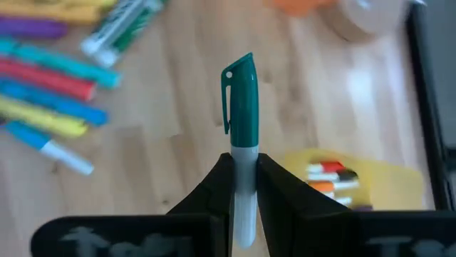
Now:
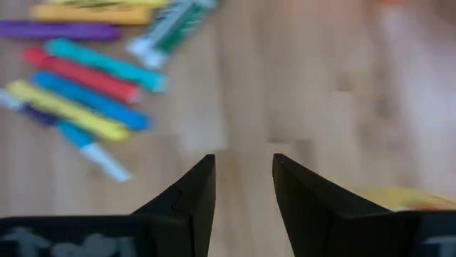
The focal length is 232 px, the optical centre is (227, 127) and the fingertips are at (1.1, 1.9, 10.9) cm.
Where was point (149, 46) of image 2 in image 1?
[102, 45]
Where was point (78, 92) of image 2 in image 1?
[30, 92]
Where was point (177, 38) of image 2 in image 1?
[129, 38]
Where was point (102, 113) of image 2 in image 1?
[59, 112]
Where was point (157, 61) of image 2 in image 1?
[111, 60]
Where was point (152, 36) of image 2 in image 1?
[104, 35]
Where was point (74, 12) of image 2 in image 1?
[14, 8]
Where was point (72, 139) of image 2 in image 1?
[26, 139]
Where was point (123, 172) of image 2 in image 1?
[87, 165]
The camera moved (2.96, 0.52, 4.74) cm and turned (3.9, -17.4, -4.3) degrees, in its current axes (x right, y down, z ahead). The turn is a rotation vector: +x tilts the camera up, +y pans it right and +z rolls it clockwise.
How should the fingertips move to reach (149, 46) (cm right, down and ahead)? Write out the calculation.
Match in image 1: (102, 45)
Lens distortion: small
Without the rotation = (102, 45) rotated by (-3.9, 17.4, 4.3) degrees = (189, 64)
Shift in x = 189 − 149 = 40 px
Pixels from centre = 189 − 227 = -38 px
Depth = (focal length × move right − pixels from centre × move ahead) ÷ shift = (232 × 2.96 − (-38) × 4.74) ÷ 40 = (686.72 − (-180.12)) ÷ 40 = 866.84 ÷ 40 = 21.7 cm
Right of the camera = (x − centre x) × depth ÷ focal length = (149 − 227) × 21.7 ÷ 232 = -7.3 cm
Down from the camera = (y − centre y) × depth ÷ focal length = (46 − 127) × 21.7 ÷ 232 = -7.6 cm
From the fingertips = (right, down, depth) − fingertips = (-7.3, -7.6, 21.7) − (1.1, 1.9, 10.9) = (-8.4, -9.5, 10.8) cm
If I closed now, would that point be between the fingertips? no
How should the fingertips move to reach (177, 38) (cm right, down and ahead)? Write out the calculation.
Match in image 1: (129, 38)
Lens distortion: small
Without the rotation = (129, 38) rotated by (-3.9, 17.4, 4.3) degrees = (211, 57)
Shift in x = 211 − 177 = 34 px
Pixels from centre = 211 − 227 = -16 px
Depth = (focal length × move right − pixels from centre × move ahead) ÷ shift = (232 × 2.96 − (-16) × 4.74) ÷ 34 = (686.72 − (-75.84)) ÷ 34 = 762.56 ÷ 34 = 22.4 cm
Right of the camera = (x − centre x) × depth ÷ focal length = (177 − 227) × 22.4 ÷ 232 = -4.8 cm
Down from the camera = (y − centre y) × depth ÷ focal length = (38 − 127) × 22.4 ÷ 232 = -8.6 cm
From the fingertips = (right, down, depth) − fingertips = (-4.8, -8.6, 22.4) − (1.1, 1.9, 10.9) = (-5.9, -10.5, 11.5) cm
If I closed now, would that point be between the fingertips? no
